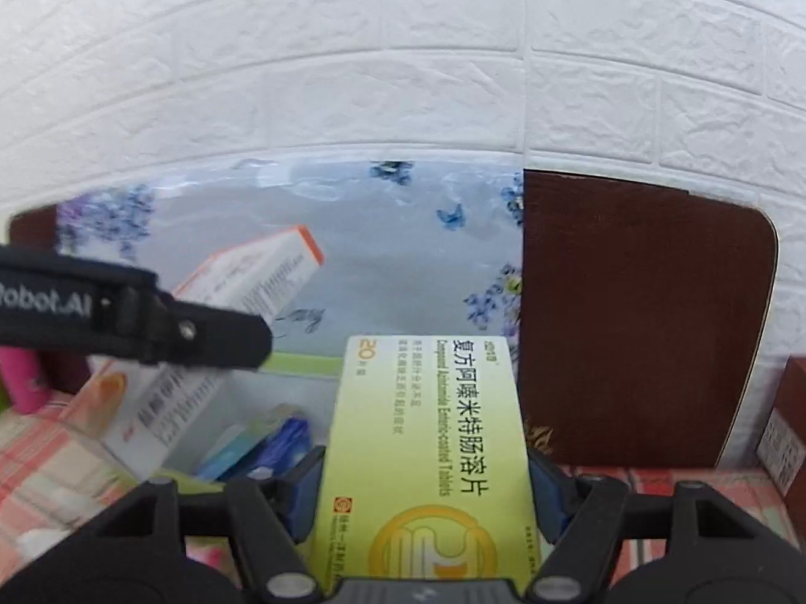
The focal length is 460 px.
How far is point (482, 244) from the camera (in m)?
0.317
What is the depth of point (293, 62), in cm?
30.1
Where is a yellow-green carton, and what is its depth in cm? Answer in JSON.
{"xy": [427, 488], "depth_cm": 11.9}
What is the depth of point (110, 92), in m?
0.327
